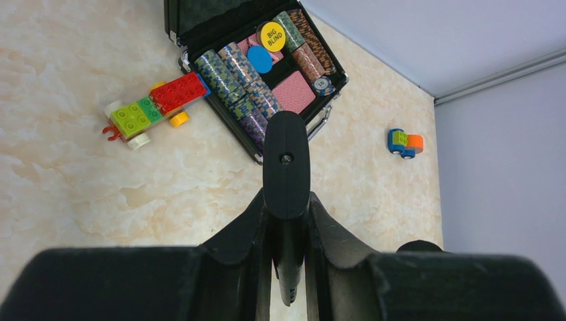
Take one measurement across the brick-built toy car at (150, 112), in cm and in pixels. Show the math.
Actual span ~ 13.0 cm
Endpoints: (111, 132), (206, 85)
Apparent span = sqrt((206 - 111)**2 + (132 - 85)**2) = 106 px
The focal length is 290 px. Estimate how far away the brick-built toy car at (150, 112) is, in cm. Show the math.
Depth = focal length * actual span / apparent span = 290 * 13.0 / 106 = 35.6 cm
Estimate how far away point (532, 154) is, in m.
0.729
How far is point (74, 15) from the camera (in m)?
0.368
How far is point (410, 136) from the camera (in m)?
0.716
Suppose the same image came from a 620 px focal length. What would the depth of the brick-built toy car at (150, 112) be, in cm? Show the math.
Depth = focal length * actual span / apparent span = 620 * 13.0 / 106 = 76.0 cm
